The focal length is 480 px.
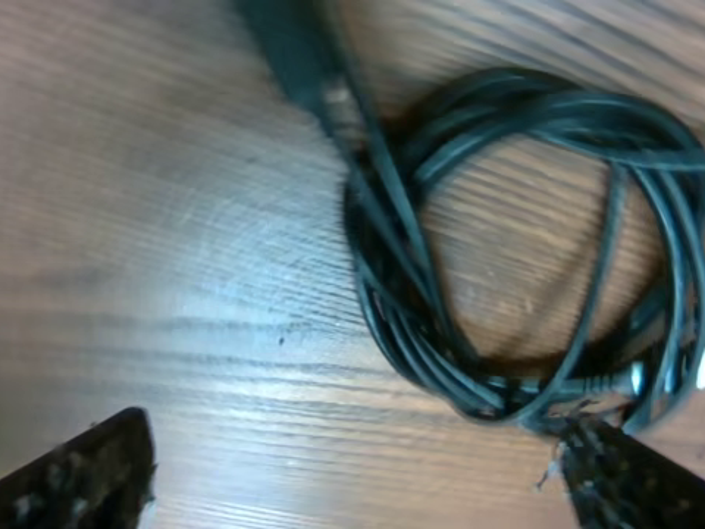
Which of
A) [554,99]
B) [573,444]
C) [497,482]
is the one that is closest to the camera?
[573,444]

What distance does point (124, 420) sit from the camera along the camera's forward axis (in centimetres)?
8.7

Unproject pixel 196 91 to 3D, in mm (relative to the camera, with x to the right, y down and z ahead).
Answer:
(-43, -47, 131)

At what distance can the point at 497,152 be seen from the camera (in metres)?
0.140

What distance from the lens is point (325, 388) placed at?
0.191 meters

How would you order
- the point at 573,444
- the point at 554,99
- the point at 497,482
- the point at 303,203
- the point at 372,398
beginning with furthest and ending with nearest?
the point at 497,482
the point at 372,398
the point at 303,203
the point at 554,99
the point at 573,444

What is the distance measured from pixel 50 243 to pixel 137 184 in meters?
0.039

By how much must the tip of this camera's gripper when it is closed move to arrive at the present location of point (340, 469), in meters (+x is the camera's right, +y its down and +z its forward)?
(-0.007, 0.060, 0.123)

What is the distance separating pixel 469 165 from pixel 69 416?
0.189m

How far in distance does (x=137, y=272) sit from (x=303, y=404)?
0.083 metres

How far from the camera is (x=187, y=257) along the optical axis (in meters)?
0.159

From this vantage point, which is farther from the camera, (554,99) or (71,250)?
(71,250)

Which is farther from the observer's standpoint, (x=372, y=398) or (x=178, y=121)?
(x=372, y=398)

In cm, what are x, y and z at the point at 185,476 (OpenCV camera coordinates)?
(-7.8, 9.9, 22.2)

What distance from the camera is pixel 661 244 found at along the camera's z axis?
154mm

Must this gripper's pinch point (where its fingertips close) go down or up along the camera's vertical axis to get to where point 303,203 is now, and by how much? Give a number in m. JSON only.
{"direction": "up", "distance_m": 0.053}

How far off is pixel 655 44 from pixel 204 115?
12.3cm

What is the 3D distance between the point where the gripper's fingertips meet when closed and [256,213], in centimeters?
8.1

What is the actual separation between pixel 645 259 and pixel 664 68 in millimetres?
62

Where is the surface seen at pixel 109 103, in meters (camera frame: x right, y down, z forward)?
(-0.068, -0.045, 0.133)

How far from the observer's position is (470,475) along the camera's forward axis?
0.723 feet

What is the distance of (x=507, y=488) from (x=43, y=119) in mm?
237

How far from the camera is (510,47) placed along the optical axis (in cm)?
12.5

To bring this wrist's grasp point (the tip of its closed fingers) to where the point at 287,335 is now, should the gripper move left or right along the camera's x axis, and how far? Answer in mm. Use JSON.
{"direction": "left", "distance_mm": 25}

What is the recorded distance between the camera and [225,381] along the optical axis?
0.189 metres

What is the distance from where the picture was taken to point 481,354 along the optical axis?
18.1 cm

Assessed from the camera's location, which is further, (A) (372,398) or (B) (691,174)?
(A) (372,398)
